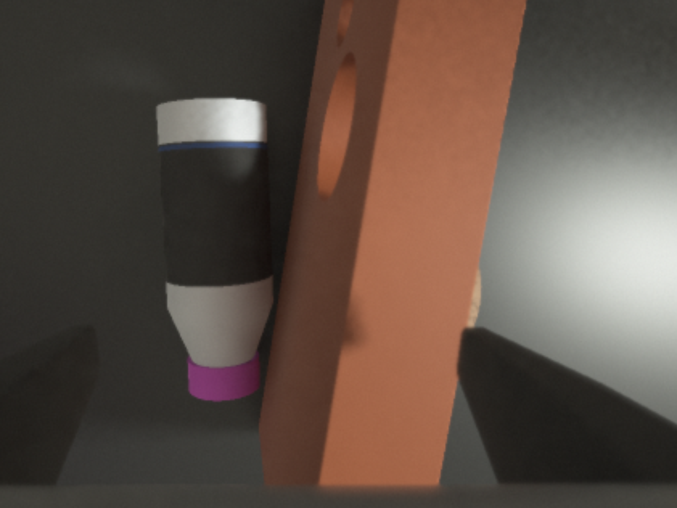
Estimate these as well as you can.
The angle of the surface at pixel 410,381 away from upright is 90 deg.
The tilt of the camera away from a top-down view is 14 deg.
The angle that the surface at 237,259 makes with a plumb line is 70 deg.
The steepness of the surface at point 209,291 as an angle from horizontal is 9 deg.
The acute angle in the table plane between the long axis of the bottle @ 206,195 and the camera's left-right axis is 89 deg.
